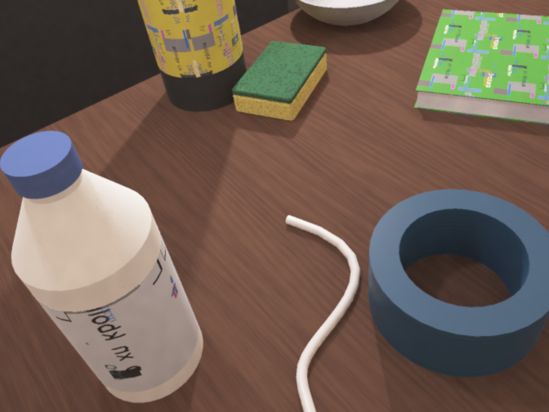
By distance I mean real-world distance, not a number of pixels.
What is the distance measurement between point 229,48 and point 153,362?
0.32 m

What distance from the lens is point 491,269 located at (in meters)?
0.36

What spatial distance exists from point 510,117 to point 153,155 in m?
0.33

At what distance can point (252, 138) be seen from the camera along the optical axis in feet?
1.62

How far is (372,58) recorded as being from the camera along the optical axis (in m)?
0.57

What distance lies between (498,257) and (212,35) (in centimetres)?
31.3

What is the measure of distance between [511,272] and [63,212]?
0.27 metres

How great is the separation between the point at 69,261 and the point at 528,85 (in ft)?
1.38

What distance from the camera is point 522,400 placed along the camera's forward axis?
0.975 ft

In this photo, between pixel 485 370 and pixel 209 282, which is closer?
pixel 485 370

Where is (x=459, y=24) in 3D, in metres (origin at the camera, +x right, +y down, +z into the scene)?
(0.199, -0.195, 0.557)

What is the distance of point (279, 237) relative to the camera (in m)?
0.41

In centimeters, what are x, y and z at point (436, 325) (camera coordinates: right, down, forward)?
(8.9, 6.6, 28.4)

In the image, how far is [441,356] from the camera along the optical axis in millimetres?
300

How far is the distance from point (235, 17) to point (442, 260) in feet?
0.98

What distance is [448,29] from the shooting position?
55.3 cm

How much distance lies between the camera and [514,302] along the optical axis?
288 mm

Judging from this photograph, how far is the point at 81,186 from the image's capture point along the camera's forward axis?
0.24 metres

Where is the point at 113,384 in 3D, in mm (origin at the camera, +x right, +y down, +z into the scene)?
(-95, 105, 311)
